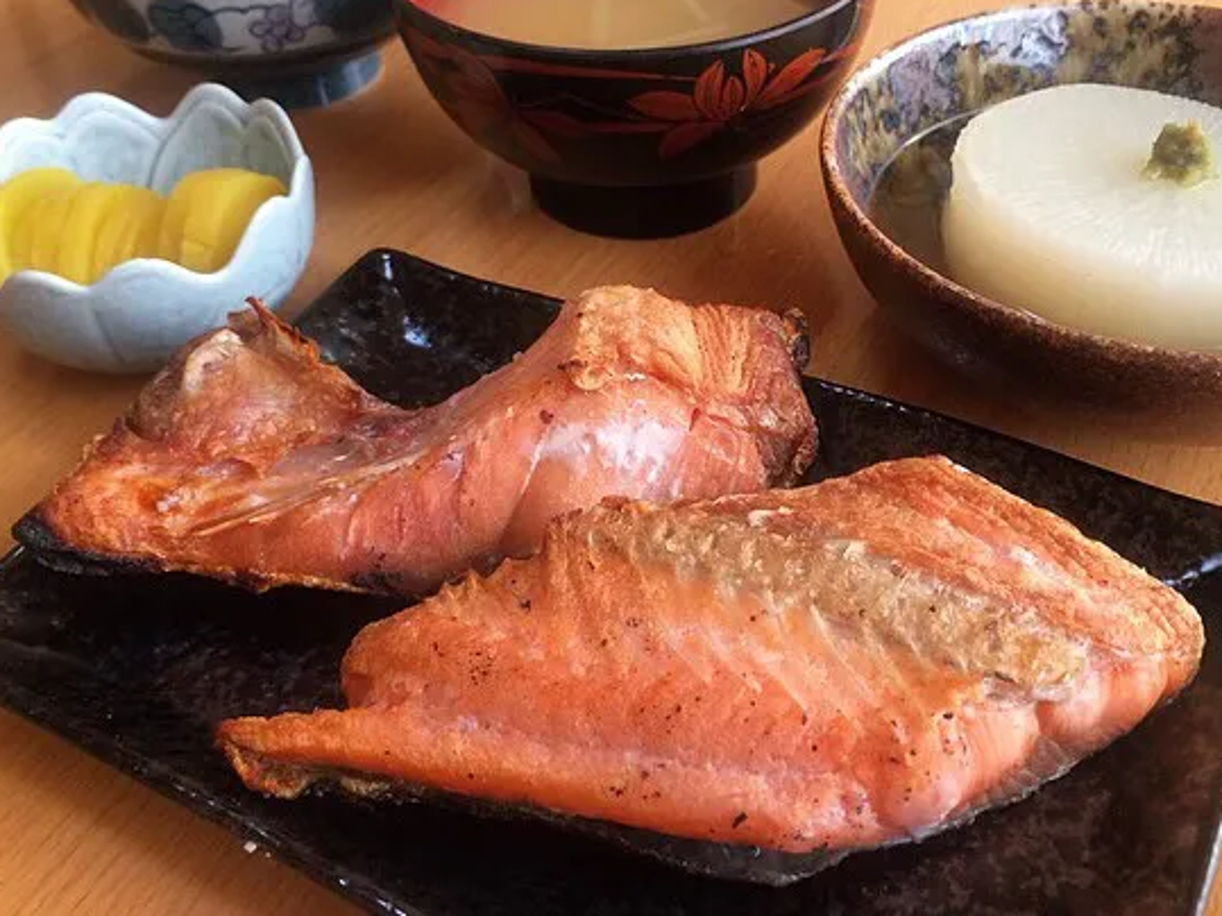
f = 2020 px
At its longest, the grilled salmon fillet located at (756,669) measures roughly 0.162 metres.
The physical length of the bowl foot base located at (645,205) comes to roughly 0.049 metres.
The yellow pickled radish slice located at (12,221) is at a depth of 0.439 metres.
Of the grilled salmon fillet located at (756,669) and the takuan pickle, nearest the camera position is the grilled salmon fillet.
